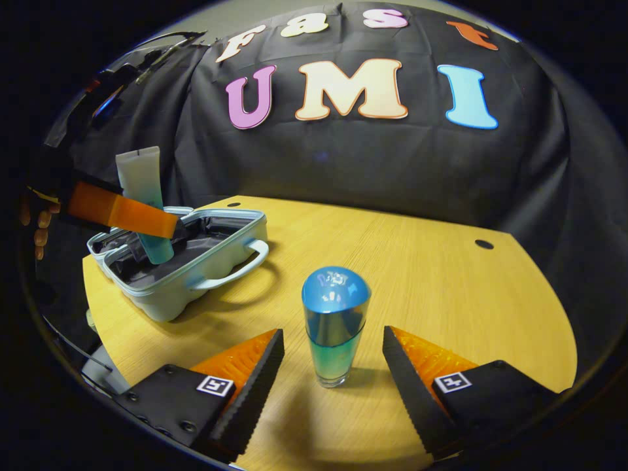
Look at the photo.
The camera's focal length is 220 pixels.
The photo places the suitcase at pixel (195, 262) at a depth of 27.8 centimeters.
Between the spot at (417, 367) and the spot at (340, 385), the more distant from the lens is the spot at (340, 385).
In the real scene, the suitcase at pixel (195, 262) and the spot at (224, 324) are separated by 11.1 centimeters, point to point.
Relative to the camera, the spot at (410, 268) sits at a depth of 36.9 centimeters.
The distance of the spot at (384, 248) from the spot at (174, 237) is about 48.6 centimeters.
The photo places the spot at (384, 248) at a depth of 44.4 centimeters.
In camera coordinates, the spot at (221, 178) has a depth of 87.9 centimeters.
